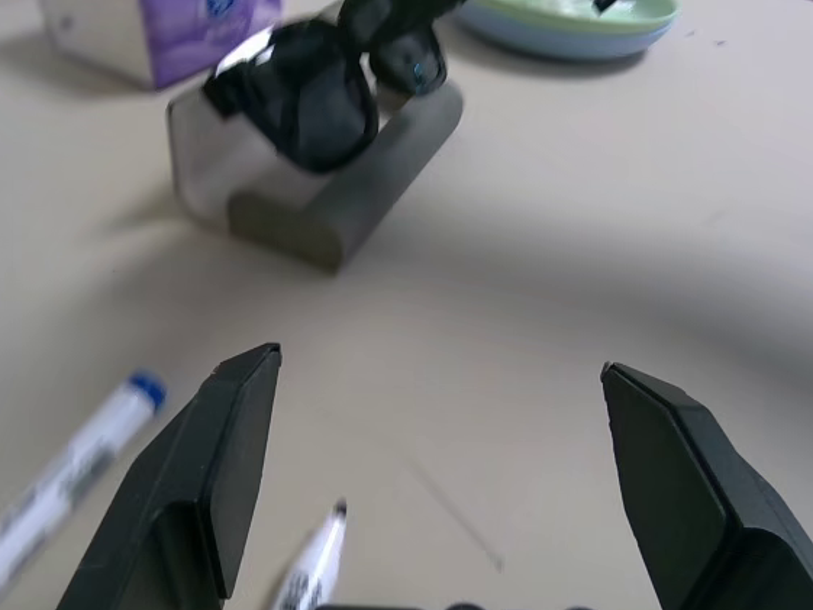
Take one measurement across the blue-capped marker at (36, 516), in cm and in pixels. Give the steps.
Actual size ≈ 1.3 cm
Edge pixels: (19, 501), (54, 532)
Size in the image = √((54 − 19)² + (532 − 501)²) = 47 px
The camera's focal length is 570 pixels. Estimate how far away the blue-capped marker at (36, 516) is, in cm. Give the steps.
Distance from the camera = focal length × actual size / size in the image = 570 × 1.3 / 47 = 15.8 cm
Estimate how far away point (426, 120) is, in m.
0.309
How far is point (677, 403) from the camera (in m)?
0.101
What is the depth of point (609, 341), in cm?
25.1
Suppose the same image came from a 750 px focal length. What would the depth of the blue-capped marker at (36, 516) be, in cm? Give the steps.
Distance from the camera = focal length × actual size / size in the image = 750 × 1.3 / 47 = 20.7 cm
